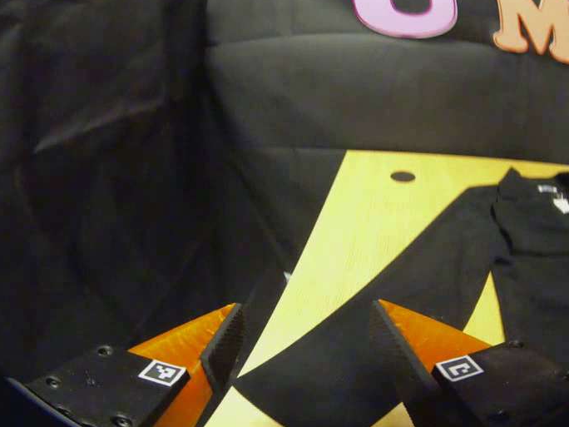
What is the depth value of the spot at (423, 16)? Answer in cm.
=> 38.3 centimeters.
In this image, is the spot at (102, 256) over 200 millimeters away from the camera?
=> Yes.
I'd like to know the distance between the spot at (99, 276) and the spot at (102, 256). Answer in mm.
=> 41 millimeters.
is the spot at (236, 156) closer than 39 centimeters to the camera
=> No.
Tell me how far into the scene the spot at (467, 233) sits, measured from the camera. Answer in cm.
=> 29.5 centimeters.
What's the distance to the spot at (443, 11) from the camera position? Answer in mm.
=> 350 millimeters.
